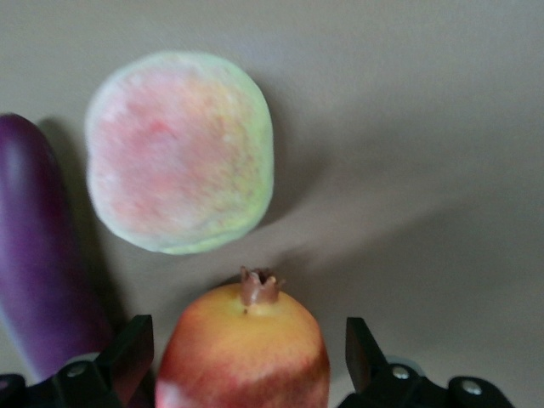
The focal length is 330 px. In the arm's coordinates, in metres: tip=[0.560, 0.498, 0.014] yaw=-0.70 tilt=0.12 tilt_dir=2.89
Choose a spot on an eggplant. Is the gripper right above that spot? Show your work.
Eggplant: pixel (42, 263)
Going straight down, the gripper lands at: (252, 325)
Offset right in the picture ≈ -0.097 m
Offset up in the picture ≈ 0.036 m
Picture right, in the arm's axes = (cos(yaw), sin(yaw)) = (cos(-0.70), sin(-0.70)) = (0.765, -0.644)
Picture up, in the arm's axes = (-sin(yaw), cos(yaw)) = (0.644, 0.765)
Move = offset right × picture right + offset up × picture up = -0.097 × (0.765, -0.644) + 0.036 × (0.644, 0.765) = (-0.051, 0.090) m
New position = tip + move = (0.560, 0.498) + (-0.051, 0.090) = (0.509, 0.588) m
Length of the move = √((-0.051)² + 0.090²) = 0.103 m
Lined up (within 0.02 m)? 0.103 ≥ 0.02, so no
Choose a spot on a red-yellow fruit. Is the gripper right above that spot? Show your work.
Red-yellow fruit: pixel (246, 348)
Going straight down, the gripper lands at: (252, 325)
Offset right in the picture ≈ 0.004 m
Offset up in the picture ≈ 0.014 m (measured parallel to the ground, though from here the point appears below the landing spot)
Picture right, in the arm's axes = (cos(yaw), sin(yaw)) = (cos(-0.70), sin(-0.70)) = (0.765, -0.644)
Picture up, in the arm's axes = (-sin(yaw), cos(yaw)) = (0.644, 0.765)
Move = offset right × picture right + offset up × picture up = 0.004 × (0.765, -0.644) + 0.014 × (0.644, 0.765) = (0.012, 0.008) m
New position = tip + move = (0.560, 0.498) + (0.012, 0.008) = (0.572, 0.506) m
Length of the move = √(0.012² + 0.008²) = 0.014 m
Lined up (within 0.02 m)? 0.014 < 0.02, so yes
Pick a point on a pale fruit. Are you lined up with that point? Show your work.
Pale fruit: pixel (179, 153)
Going straight down, the gripper lands at: (252, 325)
Offset right in the picture ≈ -0.012 m
Offset up in the picture ≈ 0.085 m
Picture right, in the arm's axes = (cos(yaw), sin(yaw)) = (cos(-0.70), sin(-0.70)) = (0.765, -0.644)
Picture up, in the arm's axes = (-sin(yaw), cos(yaw)) = (0.644, 0.765)
Move = offset right × picture right + offset up × picture up = -0.012 × (0.765, -0.644) + 0.085 × (0.644, 0.765) = (0.046, 0.073) m
New position = tip + move = (0.560, 0.498) + (0.046, 0.073) = (0.606, 0.571) m
Length of the move = √(0.046² + 0.073²) = 0.086 m
Lined up (within 0.02 m)? 0.086 ≥ 0.02, so no
